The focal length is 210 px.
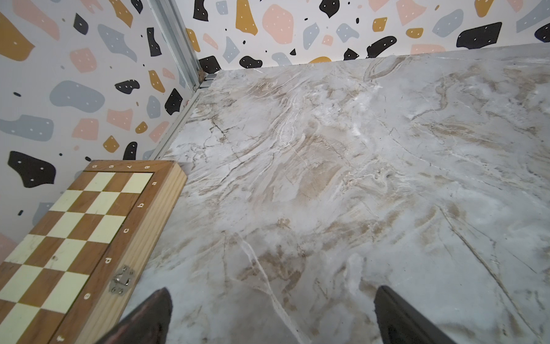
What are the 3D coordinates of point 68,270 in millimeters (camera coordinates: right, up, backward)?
(-174, -78, -168)

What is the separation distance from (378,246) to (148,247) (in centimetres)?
21.5

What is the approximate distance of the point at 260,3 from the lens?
36.2cm

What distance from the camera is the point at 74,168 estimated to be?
0.272m

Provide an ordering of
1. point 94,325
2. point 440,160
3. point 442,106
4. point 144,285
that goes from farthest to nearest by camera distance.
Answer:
point 442,106 > point 440,160 > point 144,285 > point 94,325

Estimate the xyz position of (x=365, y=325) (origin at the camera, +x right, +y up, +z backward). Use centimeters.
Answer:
(6.3, -10.1, -14.0)

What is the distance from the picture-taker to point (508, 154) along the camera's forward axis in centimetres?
21.1

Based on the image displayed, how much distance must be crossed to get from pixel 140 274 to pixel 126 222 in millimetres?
48

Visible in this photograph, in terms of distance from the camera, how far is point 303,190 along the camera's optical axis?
221mm

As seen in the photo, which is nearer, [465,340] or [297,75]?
[465,340]

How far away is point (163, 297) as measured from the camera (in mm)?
82

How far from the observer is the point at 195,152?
29.0 cm

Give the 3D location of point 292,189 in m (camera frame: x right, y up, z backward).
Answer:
(0.019, -0.019, -0.223)

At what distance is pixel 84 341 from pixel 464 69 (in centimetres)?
52.7

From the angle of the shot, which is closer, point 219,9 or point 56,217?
point 56,217

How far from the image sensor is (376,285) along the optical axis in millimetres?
155

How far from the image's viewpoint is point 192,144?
0.302 m

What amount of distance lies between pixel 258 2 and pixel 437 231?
40.4 cm

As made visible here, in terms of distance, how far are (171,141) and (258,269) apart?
237mm

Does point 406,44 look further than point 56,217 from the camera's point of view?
Yes

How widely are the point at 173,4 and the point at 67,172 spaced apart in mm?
318

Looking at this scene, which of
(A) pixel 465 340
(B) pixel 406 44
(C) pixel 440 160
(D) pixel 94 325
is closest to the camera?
(A) pixel 465 340

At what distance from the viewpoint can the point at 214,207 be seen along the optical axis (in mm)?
224
